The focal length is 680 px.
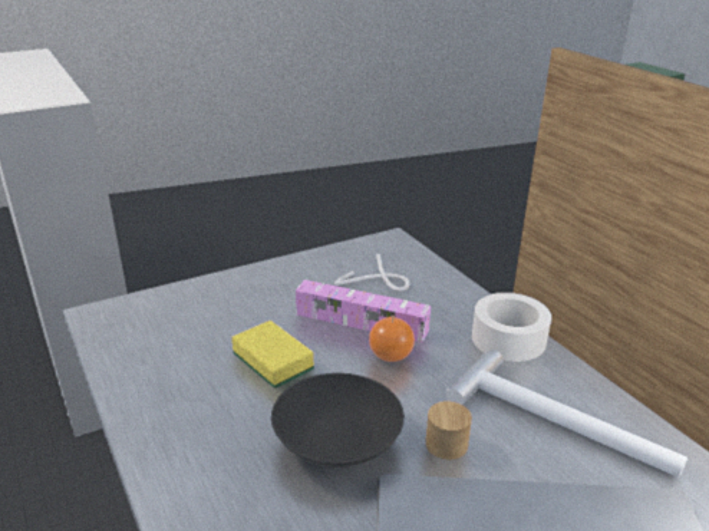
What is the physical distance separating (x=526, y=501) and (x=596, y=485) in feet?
0.285

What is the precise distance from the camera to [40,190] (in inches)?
66.26

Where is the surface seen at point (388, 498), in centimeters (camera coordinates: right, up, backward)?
(3.7, -25.5, -73.7)

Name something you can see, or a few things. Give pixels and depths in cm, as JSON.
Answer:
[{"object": "sponge", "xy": [273, 353], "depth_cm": 93.5}, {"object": "hammer", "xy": [560, 414], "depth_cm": 84.8}, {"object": "box", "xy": [359, 307], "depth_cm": 102.4}]

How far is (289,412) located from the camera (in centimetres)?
84.4

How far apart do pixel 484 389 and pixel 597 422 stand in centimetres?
14.8

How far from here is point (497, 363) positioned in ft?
3.088

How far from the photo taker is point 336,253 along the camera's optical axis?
1.256m

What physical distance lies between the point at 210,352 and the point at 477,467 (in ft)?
1.367

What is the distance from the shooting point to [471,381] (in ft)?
2.943

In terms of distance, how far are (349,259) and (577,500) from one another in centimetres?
62.0

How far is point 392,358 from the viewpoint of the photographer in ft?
3.108

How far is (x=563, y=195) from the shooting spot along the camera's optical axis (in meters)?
1.420

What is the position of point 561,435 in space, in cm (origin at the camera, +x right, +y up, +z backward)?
(25.8, -21.2, -84.5)

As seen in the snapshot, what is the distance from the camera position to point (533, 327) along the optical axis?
96.6 cm
